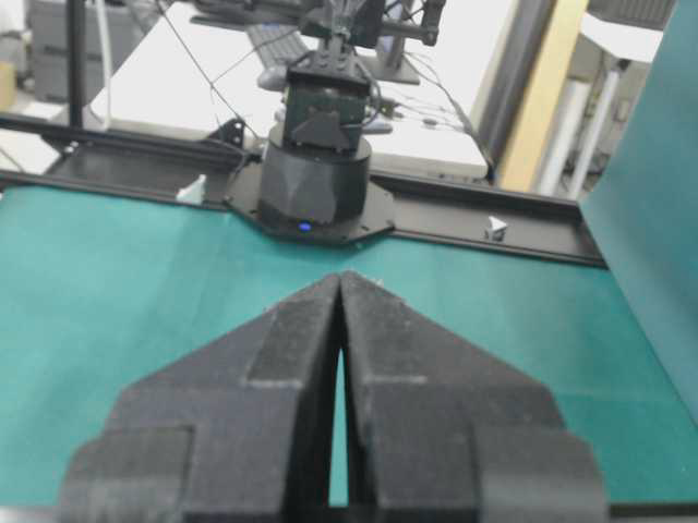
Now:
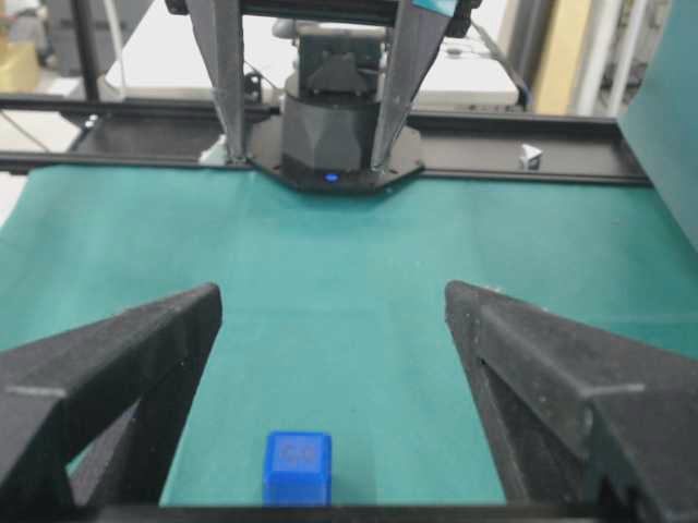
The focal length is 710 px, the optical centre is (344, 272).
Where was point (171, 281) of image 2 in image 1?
[138, 312]
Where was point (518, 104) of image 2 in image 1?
[486, 178]
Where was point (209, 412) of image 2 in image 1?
hidden
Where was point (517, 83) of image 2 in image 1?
[486, 158]
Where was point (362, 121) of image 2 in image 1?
[340, 176]
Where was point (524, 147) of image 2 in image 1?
[490, 219]
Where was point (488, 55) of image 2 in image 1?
[461, 128]
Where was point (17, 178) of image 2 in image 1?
out of view
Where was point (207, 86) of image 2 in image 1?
[191, 127]
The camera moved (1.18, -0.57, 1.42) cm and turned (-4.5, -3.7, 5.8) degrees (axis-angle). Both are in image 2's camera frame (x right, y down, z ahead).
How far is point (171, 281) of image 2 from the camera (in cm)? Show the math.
In image 1: (138, 312)
Lens distortion: small
With the camera's turn undone = (138, 312) rotated by (4.5, 3.7, -5.8) degrees = (189, 274)
Parallax in x = 189 - 171 = 18 px
Pixels from centre = 189 - 344 = -155 px
Depth = (focal length × move right - pixels from centre × move ahead) / parallax = (710 × 1.18 - (-155) × 1.42) / 18 = (837.8 - (-220.1)) / 18 = 1057.9 / 18 = 58.8 cm
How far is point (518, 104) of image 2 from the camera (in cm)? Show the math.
In image 1: (486, 178)
Lens distortion: small
With the camera's turn undone = (486, 178) rotated by (4.5, 3.7, -5.8) degrees = (523, 102)
Parallax in x = 523 - 518 = 5 px, too small to triangulate
Depth by eye ≈ 108.2 cm
